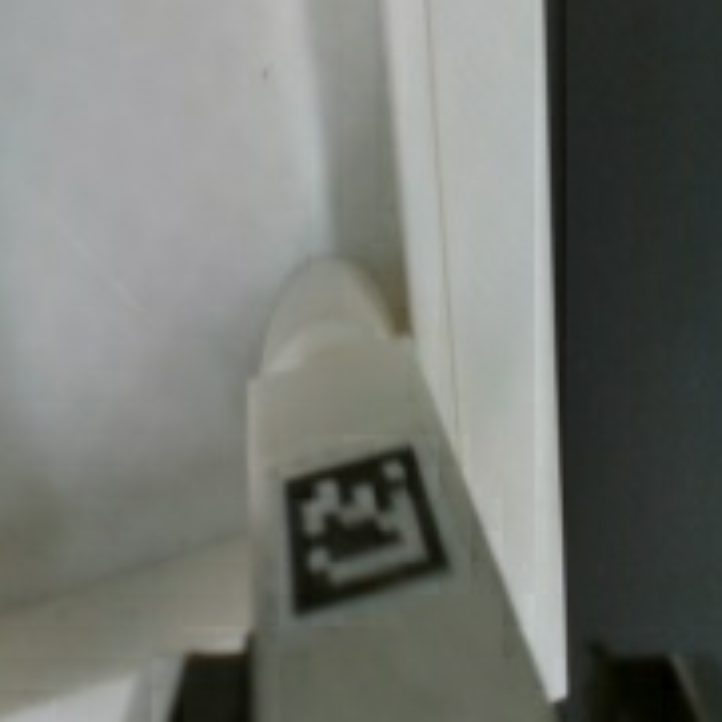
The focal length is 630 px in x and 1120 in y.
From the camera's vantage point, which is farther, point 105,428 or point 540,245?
point 105,428

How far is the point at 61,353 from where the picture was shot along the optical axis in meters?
0.148

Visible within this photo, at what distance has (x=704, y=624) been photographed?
175 mm

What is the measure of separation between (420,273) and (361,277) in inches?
0.99

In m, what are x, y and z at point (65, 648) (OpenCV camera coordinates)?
(-0.067, 0.037, 0.147)

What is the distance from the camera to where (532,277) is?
0.401ft

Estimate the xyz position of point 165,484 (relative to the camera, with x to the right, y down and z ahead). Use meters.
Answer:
(-0.048, 0.017, 0.155)

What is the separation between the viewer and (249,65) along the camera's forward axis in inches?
5.40

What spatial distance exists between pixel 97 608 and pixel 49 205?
0.054 meters

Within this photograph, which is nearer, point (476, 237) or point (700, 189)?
point (476, 237)

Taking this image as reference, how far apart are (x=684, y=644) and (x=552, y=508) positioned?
0.072m

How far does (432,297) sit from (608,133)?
0.182 feet

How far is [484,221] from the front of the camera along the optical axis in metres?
0.120

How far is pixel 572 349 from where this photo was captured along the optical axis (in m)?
0.157

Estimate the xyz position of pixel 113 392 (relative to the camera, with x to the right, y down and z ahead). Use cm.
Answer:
(-5.8, 0.4, 15.0)

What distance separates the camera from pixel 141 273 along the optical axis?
0.475ft

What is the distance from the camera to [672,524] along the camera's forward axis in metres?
0.168

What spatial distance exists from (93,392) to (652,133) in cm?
13.5

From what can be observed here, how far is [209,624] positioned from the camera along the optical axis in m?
0.143

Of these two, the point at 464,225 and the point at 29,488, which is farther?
the point at 29,488

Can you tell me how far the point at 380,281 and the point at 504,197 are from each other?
0.037 meters
